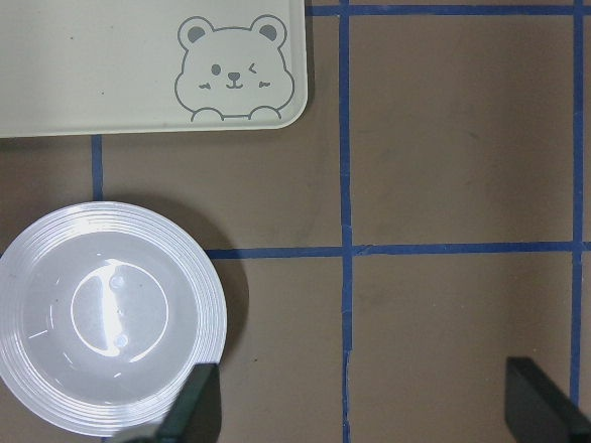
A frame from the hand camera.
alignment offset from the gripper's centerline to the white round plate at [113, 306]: Left: 22.2 centimeters; down: 8.0 centimeters.
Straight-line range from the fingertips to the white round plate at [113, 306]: 37.8 centimeters.
